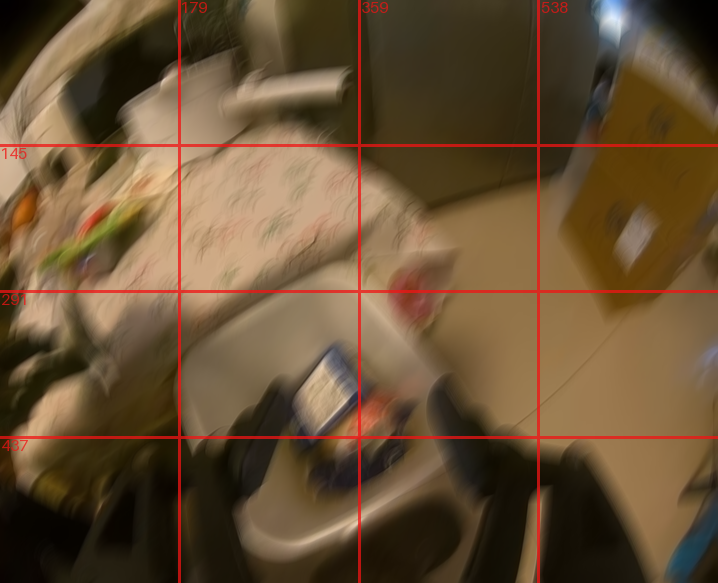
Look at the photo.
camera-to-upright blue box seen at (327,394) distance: 38.5 cm
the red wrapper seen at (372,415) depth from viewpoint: 38.3 cm
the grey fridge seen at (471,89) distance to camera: 38.5 cm
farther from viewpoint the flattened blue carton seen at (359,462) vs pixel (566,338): pixel (566,338)
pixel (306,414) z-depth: 40.0 cm
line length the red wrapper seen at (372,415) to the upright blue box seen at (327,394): 7.1 cm
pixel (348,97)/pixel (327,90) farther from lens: pixel (348,97)
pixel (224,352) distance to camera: 27.3 cm
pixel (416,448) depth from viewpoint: 28.4 cm
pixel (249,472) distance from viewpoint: 6.7 cm
